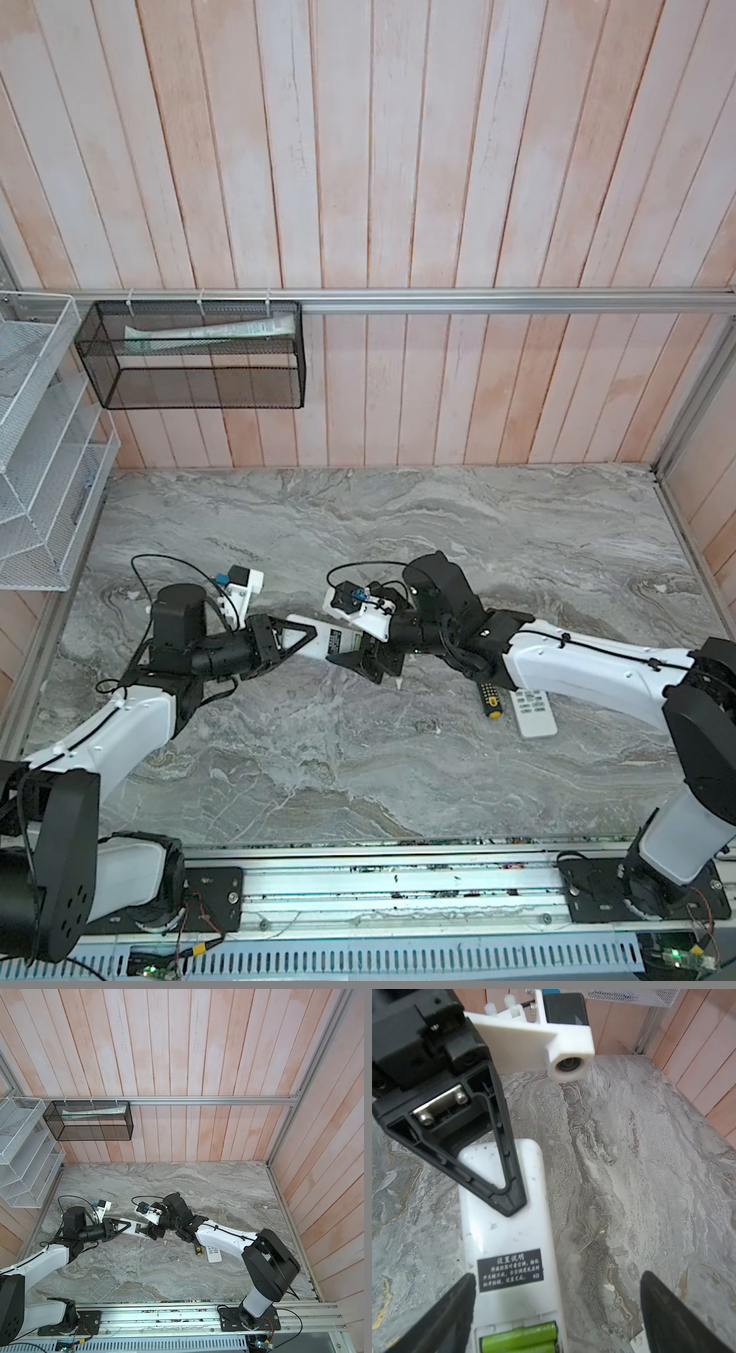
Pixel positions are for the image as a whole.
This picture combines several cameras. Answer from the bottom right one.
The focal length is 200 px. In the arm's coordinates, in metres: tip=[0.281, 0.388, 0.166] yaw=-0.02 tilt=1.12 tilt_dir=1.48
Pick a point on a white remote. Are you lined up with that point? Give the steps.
White remote: pixel (507, 1235)
Spot straight below the gripper: (546, 1293)
Error right in the picture ≈ -0.026 m
Error up in the picture ≈ 0.027 m
Picture right, in the arm's axes = (cos(yaw), sin(yaw)) = (cos(-0.02), sin(-0.02)) = (1.000, -0.020)
Picture up, in the arm's axes = (-sin(yaw), cos(yaw)) = (0.020, 1.000)
Move = error right * picture right + error up * picture up = -0.026 * (1.000, -0.020) + 0.027 * (0.020, 1.000) = (-0.025, 0.028) m
New position = tip + move = (0.281, 0.388) + (-0.025, 0.028) = (0.256, 0.416) m
Distance to move = sqrt((-0.025)^2 + 0.028^2) = 0.038 m
Lined up (within 0.02 m)? 0.038 >= 0.02, so no
